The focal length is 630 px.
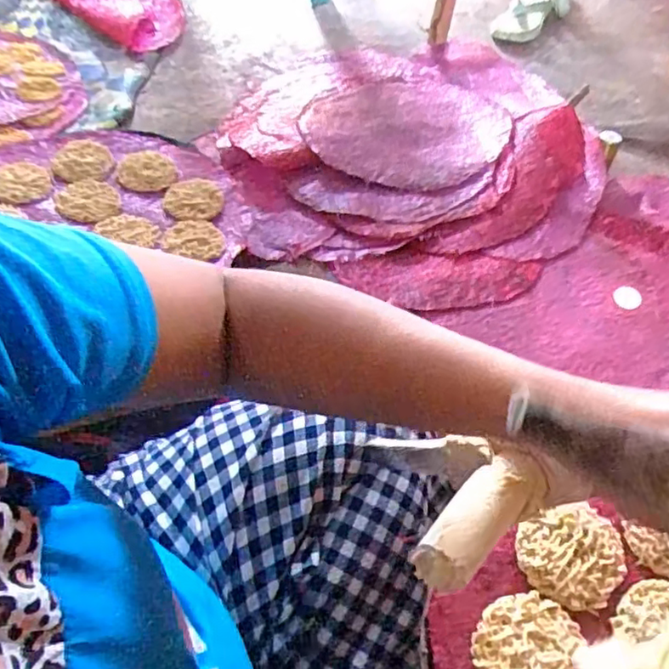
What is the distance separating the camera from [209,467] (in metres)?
0.523

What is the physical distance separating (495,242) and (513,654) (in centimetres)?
65.2

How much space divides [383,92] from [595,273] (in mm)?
540

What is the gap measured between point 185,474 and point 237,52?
3.405ft

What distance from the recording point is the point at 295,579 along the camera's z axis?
1.622ft

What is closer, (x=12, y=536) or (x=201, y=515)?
(x=12, y=536)

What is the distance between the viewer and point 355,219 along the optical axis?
0.981 m

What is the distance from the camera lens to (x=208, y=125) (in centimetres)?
117.2

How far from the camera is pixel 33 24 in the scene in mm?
1269

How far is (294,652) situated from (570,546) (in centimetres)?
22.1

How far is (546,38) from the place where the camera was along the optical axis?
1401 mm

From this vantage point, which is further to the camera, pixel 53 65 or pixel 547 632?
pixel 53 65

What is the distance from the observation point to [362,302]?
34.1 cm

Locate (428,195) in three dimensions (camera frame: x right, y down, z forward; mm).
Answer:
(150, -221, 1000)

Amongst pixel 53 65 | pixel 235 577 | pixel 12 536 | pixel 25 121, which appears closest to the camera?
pixel 12 536

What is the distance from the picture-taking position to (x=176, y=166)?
0.864 m

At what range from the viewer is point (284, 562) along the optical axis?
0.496 metres

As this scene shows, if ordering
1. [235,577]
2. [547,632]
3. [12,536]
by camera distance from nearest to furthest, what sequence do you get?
1. [12,536]
2. [547,632]
3. [235,577]

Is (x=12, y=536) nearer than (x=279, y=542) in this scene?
Yes

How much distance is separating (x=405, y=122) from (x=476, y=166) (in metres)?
0.178

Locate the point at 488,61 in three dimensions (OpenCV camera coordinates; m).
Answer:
(0.328, -0.582, 1.332)

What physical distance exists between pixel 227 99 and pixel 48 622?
1130 mm

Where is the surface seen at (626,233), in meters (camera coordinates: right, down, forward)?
(0.454, -0.158, 0.973)
